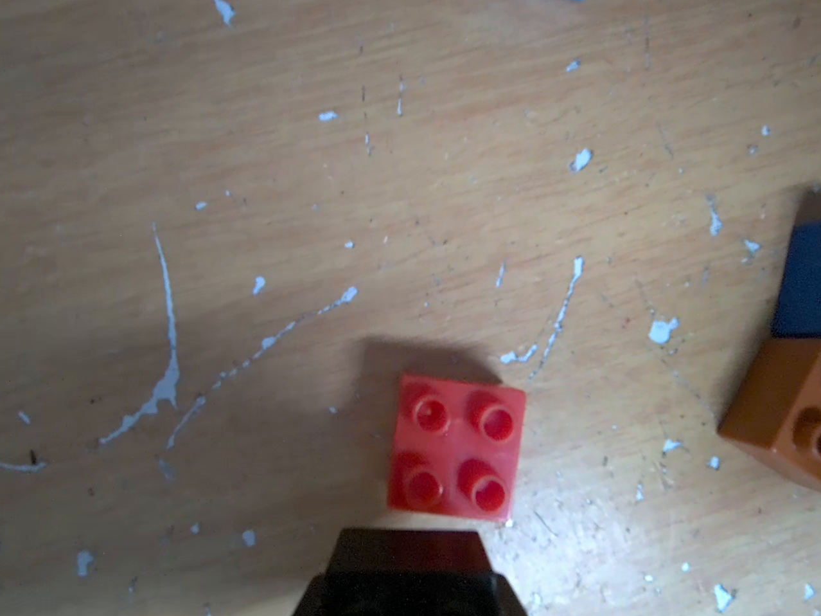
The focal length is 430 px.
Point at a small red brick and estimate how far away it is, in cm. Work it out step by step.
Location: (455, 445)
Opposite edges: (448, 515), (464, 382)
Span in the image = sqrt((464 - 448)^2 + (515 - 382)^2) = 134 px
True span ≈ 3.1 cm
Depth = focal length * true span / span in the image = 430 * 3.1 / 134 = 9.9 cm
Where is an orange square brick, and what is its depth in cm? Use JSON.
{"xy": [816, 419], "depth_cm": 11.3}
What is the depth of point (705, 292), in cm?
13.0
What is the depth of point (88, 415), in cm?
11.9
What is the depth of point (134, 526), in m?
0.121
